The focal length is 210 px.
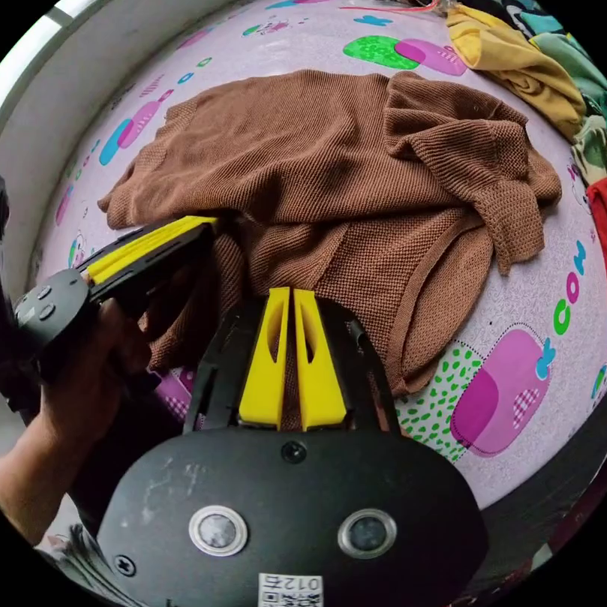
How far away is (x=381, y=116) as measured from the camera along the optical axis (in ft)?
0.59

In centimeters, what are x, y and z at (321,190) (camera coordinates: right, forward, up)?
(1.7, 17.4, 10.2)

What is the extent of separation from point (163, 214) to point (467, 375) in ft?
1.27

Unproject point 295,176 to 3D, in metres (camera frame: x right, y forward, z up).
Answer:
(-0.006, 0.171, 0.116)

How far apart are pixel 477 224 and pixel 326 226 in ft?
0.53

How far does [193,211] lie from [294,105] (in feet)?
0.64

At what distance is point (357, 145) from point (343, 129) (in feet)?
0.08

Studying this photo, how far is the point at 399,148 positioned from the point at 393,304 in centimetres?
15.2

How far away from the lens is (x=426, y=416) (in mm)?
178

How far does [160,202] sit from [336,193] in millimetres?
217

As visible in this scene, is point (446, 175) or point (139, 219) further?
point (139, 219)

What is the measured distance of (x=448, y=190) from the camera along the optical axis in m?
0.15

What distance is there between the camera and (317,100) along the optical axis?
197mm

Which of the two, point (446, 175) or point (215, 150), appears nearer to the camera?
point (446, 175)

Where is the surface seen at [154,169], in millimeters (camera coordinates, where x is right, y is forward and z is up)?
(-229, 231, 201)

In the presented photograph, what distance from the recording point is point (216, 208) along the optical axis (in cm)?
19.6

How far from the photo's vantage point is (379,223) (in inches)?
7.26

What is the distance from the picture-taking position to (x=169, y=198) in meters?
0.20

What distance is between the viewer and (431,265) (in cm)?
17.4

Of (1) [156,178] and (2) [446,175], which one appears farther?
(1) [156,178]

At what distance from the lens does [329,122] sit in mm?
192
